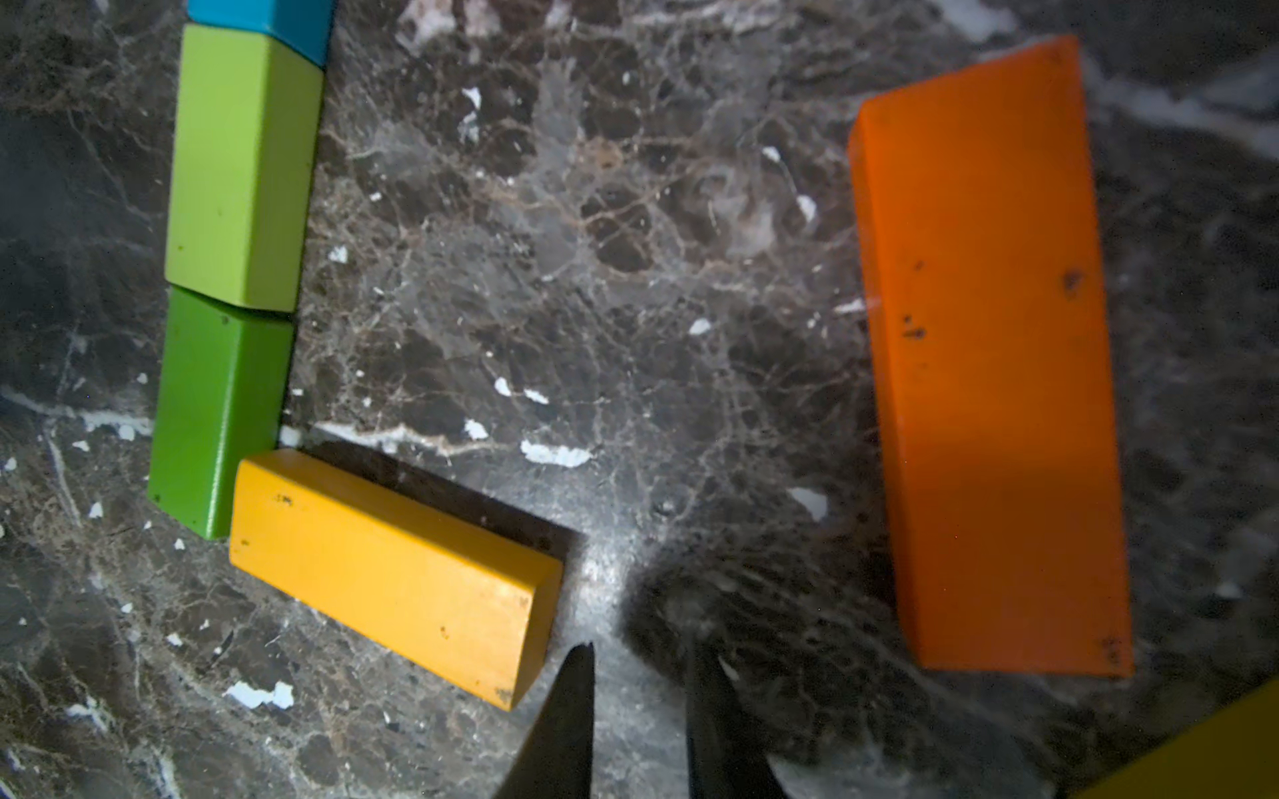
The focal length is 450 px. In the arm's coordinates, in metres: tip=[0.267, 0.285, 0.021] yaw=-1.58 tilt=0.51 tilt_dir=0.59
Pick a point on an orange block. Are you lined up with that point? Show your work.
Orange block: pixel (970, 145)
Going straight down, the gripper lands at: (649, 640)
Gap right in the picture ≈ 0.054 m
Gap up in the picture ≈ 0.090 m
Picture right, in the arm's axes = (cos(yaw), sin(yaw)) = (cos(-1.58), sin(-1.58)) = (-0.009, -1.000)
Picture up, in the arm's axes = (-sin(yaw), cos(yaw)) = (1.000, -0.009)
Move = gap right × picture right + gap up × picture up = 0.054 × (-0.009, -1.000) + 0.090 × (1.000, -0.009) = (0.090, -0.055) m
Goal = tip + move = (0.267, 0.285) + (0.090, -0.055) = (0.357, 0.230) m
Length of the move = √(0.090² + (-0.055)²) = 0.105 m
Lined up (within 0.02 m)? 0.105 ≥ 0.02, so no
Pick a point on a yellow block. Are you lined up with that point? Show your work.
Yellow block: pixel (428, 584)
Going straight down, the gripper lands at: (649, 640)
Gap right in the picture ≈ -0.049 m
Gap up in the picture ≈ 0.013 m
Picture right, in the arm's axes = (cos(yaw), sin(yaw)) = (cos(-1.58), sin(-1.58)) = (-0.009, -1.000)
Picture up, in the arm's axes = (-sin(yaw), cos(yaw)) = (1.000, -0.009)
Move = gap right × picture right + gap up × picture up = -0.049 × (-0.009, -1.000) + 0.013 × (1.000, -0.009) = (0.013, 0.049) m
Goal = tip + move = (0.267, 0.285) + (0.013, 0.049) = (0.280, 0.334) m
Length of the move = √(0.013² + 0.049²) = 0.051 m
Lined up (within 0.02 m)? 0.051 ≥ 0.02, so no
